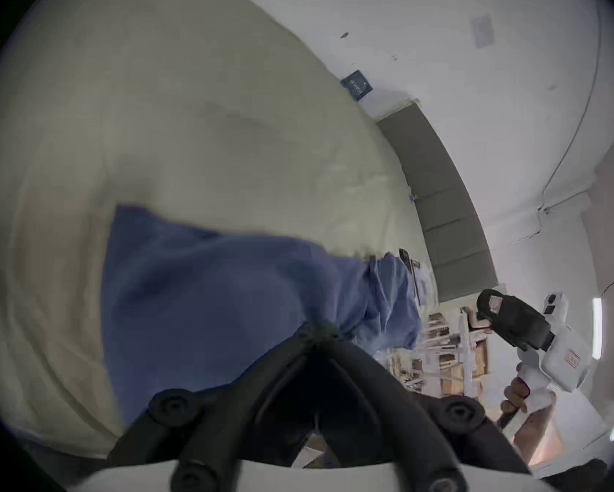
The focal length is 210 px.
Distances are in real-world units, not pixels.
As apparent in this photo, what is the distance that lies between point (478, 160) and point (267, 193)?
2.439m

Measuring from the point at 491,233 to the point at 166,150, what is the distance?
5675 mm

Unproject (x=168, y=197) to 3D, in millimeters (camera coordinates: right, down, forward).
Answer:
(-99, -33, 125)

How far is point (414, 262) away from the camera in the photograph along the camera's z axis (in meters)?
0.650

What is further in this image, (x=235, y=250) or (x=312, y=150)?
(x=312, y=150)

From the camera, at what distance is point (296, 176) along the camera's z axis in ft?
0.839

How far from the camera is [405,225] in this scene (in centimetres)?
67.3

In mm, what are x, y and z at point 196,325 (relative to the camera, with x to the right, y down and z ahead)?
(-68, 49, 111)

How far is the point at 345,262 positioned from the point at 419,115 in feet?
3.893

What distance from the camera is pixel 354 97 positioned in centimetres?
101.4

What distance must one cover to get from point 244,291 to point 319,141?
30.6 centimetres

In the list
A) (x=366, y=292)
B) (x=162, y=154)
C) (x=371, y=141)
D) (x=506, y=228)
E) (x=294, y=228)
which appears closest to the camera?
(x=162, y=154)

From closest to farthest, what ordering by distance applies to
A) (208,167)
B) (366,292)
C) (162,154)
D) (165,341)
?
(165,341) < (162,154) < (208,167) < (366,292)

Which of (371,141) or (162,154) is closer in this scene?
(162,154)

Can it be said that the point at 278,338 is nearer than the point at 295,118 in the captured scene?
Yes

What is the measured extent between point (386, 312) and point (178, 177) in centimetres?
28.4

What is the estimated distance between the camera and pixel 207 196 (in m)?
0.151

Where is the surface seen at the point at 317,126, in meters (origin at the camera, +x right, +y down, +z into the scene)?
(0.018, -0.231, 0.362)

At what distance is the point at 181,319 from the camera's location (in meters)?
0.106

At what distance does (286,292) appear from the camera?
177 millimetres

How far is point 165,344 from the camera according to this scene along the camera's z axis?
9.3 cm

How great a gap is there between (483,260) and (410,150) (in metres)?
0.665

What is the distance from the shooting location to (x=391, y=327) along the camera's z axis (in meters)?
0.299
